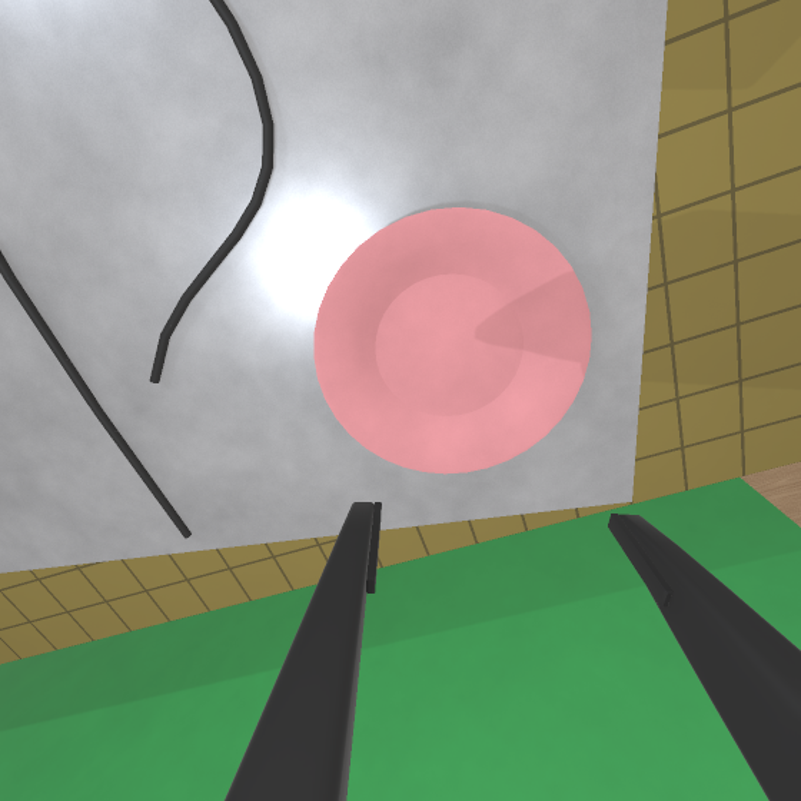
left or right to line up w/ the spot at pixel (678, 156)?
right
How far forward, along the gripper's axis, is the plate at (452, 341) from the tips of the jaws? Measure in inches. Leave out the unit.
6.4
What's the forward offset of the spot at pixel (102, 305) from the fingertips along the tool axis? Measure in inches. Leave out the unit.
6.6
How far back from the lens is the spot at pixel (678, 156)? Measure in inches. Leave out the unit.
9.3
